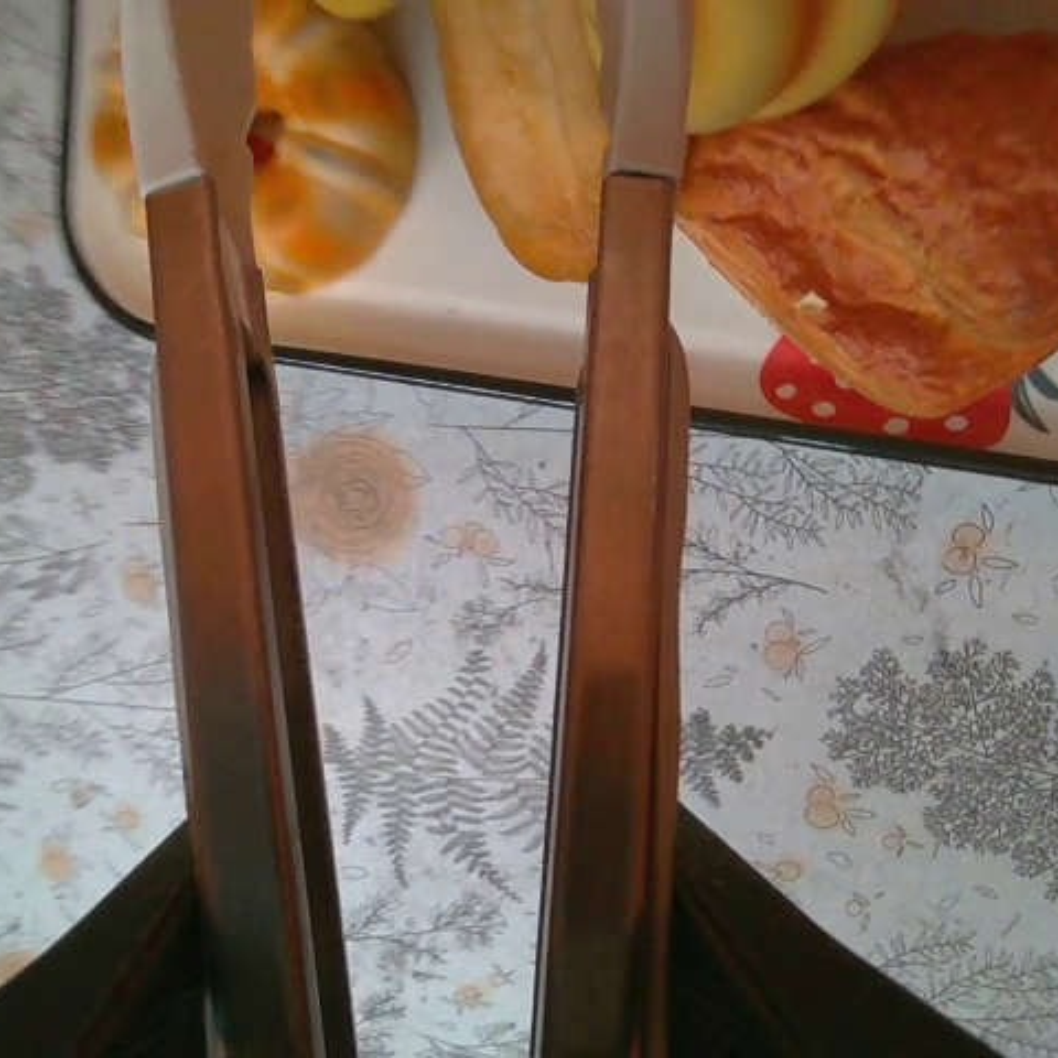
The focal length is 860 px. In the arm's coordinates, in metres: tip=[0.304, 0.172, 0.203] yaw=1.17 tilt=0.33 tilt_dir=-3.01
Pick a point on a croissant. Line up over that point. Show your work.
Croissant: at (920, 225)
Going straight down, the gripper lands at: (529, 524)
Offset right in the picture ≈ 0.098 m
Offset up in the picture ≈ 0.084 m
Picture right, in the arm's axes = (cos(yaw), sin(yaw)) = (cos(1.17), sin(1.17)) = (0.390, 0.921)
Picture up, in the arm's axes = (-sin(yaw), cos(yaw)) = (-0.921, 0.390)
Move = offset right × picture right + offset up × picture up = 0.098 × (0.390, 0.921) + 0.084 × (-0.921, 0.390) = (-0.039, 0.123) m
New position = tip + move = (0.304, 0.172) + (-0.039, 0.123) = (0.265, 0.295) m
Length of the move = √((-0.039)² + 0.123²) = 0.129 m
Lined up already (within 0.02 m)? 0.129 ≥ 0.02, so no
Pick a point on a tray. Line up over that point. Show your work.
Tray: at (444, 309)
Going straight down, the gripper lands at: (529, 524)
Offset right in the picture ≈ -0.026 m
Offset up in the picture ≈ 0.070 m
Picture right, in the arm's axes = (cos(yaw), sin(yaw)) = (cos(1.17), sin(1.17)) = (0.390, 0.921)
Picture up, in the arm's axes = (-sin(yaw), cos(yaw)) = (-0.921, 0.390)
Move = offset right × picture right + offset up × picture up = -0.026 × (0.390, 0.921) + 0.070 × (-0.921, 0.390) = (-0.075, 0.003) m
New position = tip + move = (0.304, 0.172) + (-0.075, 0.003) = (0.229, 0.175) m
Length of the move = √((-0.075)² + 0.003²) = 0.075 m
Lined up already (within 0.02 m)? 0.075 ≥ 0.02, so no
